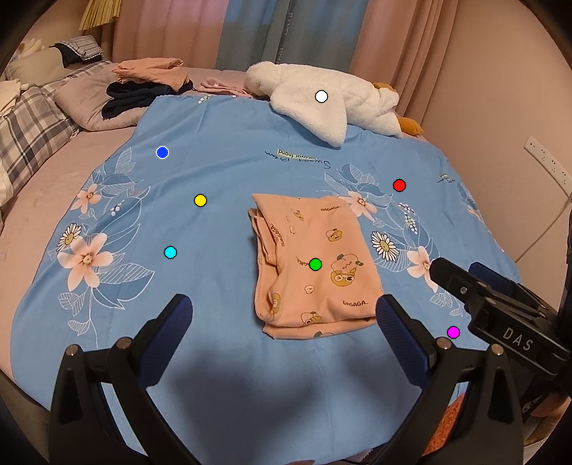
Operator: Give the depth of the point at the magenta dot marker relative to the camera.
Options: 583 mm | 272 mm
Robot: 272 mm
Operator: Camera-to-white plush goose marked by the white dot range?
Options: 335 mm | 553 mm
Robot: 553 mm
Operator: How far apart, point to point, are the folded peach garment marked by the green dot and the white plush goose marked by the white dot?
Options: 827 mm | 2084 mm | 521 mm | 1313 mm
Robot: 521 mm
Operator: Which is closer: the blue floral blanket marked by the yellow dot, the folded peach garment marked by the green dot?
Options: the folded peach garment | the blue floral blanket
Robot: the folded peach garment
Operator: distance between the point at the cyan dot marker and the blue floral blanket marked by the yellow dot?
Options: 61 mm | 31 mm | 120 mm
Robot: 120 mm
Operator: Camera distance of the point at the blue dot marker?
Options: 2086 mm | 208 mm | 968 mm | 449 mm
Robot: 449 mm
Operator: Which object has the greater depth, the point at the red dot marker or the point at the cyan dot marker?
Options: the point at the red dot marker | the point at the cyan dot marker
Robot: the point at the red dot marker
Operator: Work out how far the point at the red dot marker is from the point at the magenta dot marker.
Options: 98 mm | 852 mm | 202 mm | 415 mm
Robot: 415 mm
